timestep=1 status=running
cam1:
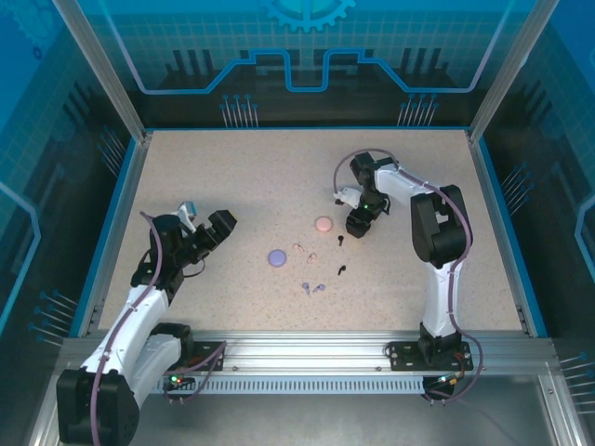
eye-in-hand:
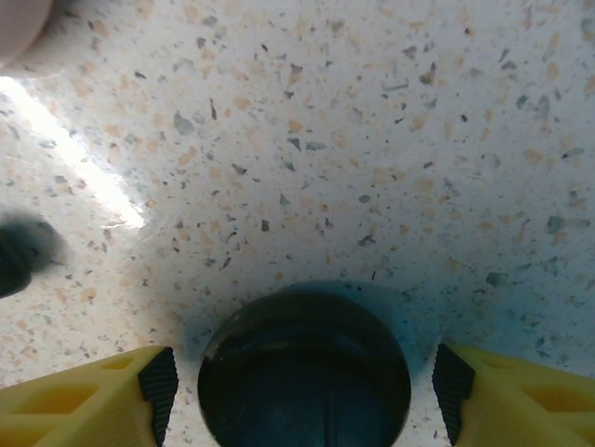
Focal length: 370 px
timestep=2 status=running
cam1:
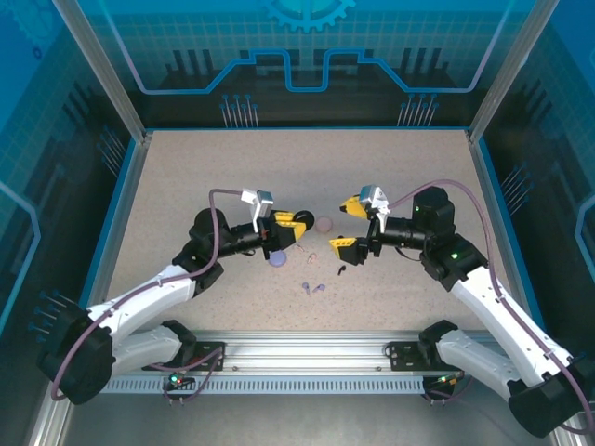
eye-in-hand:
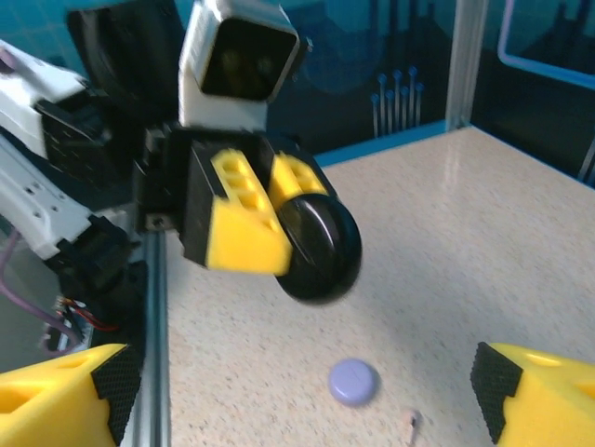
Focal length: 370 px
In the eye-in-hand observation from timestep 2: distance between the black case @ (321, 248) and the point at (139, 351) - 41.3 centimetres.
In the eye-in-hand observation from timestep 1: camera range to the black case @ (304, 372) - 7.5 centimetres.
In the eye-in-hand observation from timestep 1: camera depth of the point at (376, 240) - 8.2 centimetres.
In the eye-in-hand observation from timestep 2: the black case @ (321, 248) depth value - 14.3 centimetres.
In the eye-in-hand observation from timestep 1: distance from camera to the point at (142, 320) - 9.5 centimetres.
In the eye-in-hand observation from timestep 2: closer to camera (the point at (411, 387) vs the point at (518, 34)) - The point at (411, 387).
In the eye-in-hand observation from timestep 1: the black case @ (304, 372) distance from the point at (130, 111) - 6.4 centimetres.
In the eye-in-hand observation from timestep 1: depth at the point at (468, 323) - 9.0 centimetres.
